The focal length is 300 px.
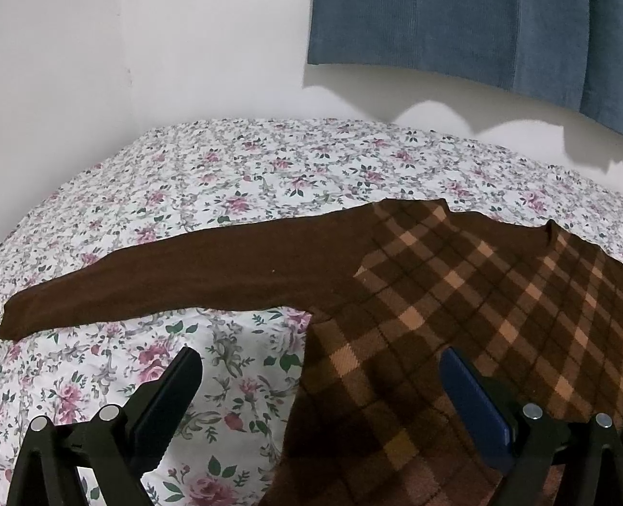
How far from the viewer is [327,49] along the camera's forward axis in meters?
0.564

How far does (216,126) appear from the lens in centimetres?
69.1

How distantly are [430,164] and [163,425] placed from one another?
525 millimetres

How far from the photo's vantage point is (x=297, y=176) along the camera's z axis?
0.421 m

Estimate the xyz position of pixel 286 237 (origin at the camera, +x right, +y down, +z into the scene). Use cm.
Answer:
(-2.6, -1.6, 31.3)

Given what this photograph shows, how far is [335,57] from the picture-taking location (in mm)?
565

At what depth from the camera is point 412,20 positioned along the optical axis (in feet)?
1.394

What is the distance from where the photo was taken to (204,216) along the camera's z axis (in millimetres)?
357

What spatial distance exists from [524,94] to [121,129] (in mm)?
1169

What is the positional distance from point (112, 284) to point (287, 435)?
23.0 centimetres

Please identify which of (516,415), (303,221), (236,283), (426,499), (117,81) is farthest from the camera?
(117,81)

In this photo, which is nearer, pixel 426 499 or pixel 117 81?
pixel 426 499

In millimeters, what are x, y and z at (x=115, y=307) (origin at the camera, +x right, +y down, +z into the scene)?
(-185, 49, 230)

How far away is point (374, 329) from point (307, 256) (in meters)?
0.105

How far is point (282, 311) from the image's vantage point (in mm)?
241

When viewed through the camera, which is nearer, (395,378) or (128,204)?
(395,378)

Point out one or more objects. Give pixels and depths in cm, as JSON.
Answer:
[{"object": "floral bedspread", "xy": [232, 171], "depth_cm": 47.4}]

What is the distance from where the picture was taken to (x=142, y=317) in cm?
23.0
